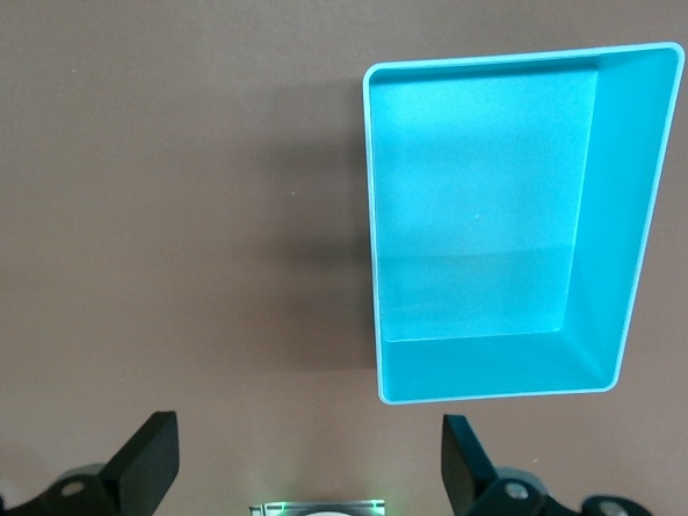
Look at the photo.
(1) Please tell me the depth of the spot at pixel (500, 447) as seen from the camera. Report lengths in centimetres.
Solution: 60.9 centimetres.
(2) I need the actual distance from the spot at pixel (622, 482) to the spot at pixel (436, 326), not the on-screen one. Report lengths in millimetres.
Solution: 391 millimetres.
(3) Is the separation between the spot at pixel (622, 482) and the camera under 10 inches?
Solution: No.
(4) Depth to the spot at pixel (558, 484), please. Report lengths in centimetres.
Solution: 63.7 centimetres.
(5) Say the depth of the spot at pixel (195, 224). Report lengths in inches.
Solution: 19.2 inches.
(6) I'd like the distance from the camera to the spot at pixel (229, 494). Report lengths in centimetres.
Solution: 64.4 centimetres.
